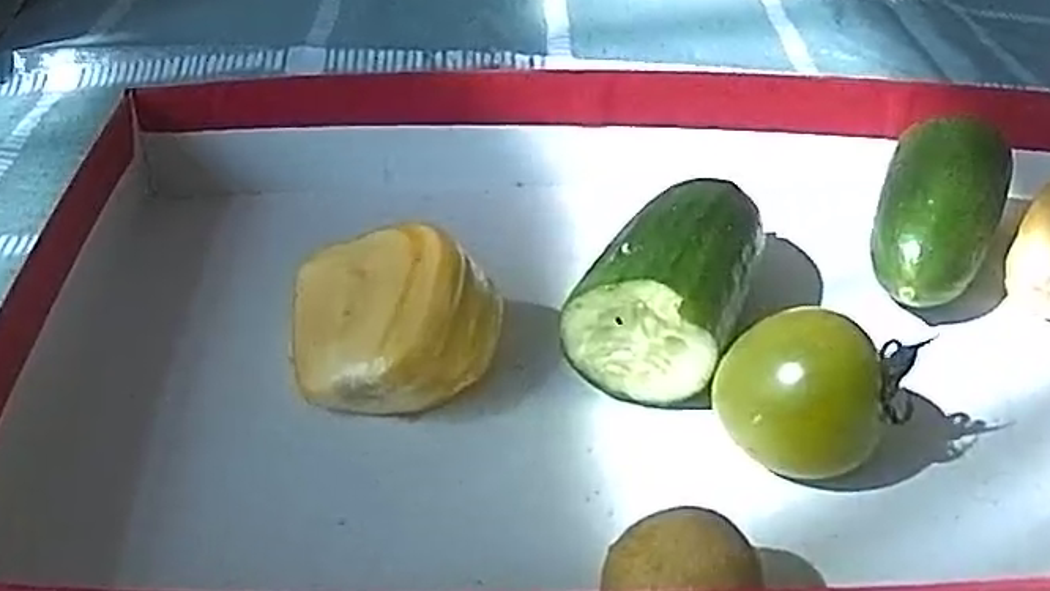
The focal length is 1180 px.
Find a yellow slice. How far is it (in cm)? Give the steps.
Pixel: (394, 323)
Edge pixels: (292, 319), (503, 319)
Span in the image = 503 - 292 = 211 px
Actual span ≈ 4.5 cm
Depth = focal length · actual span / span in the image = 1180 · 4.5 / 211 = 25.2 cm
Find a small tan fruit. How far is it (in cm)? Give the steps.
Pixel: (678, 553)
Edge pixels: (608, 552), (754, 548)
Span in the image = √((754 - 608)² + (552 - 548)²) = 146 px
Actual span ≈ 2.4 cm
Depth = focal length · actual span / span in the image = 1180 · 2.4 / 146 = 19.4 cm
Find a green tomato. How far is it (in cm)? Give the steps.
Pixel: (798, 394)
Edge pixels: (744, 330), (872, 459)
Span in the image = √((872 - 744)² + (459 - 330)²) = 182 px
Actual span ≈ 3.6 cm
Depth = focal length · actual span / span in the image = 1180 · 3.6 / 182 = 23.3 cm
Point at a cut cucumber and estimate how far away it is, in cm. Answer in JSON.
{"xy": [666, 292], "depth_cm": 23.1}
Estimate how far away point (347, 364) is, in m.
0.23
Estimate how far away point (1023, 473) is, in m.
0.24
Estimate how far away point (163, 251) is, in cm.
28.6
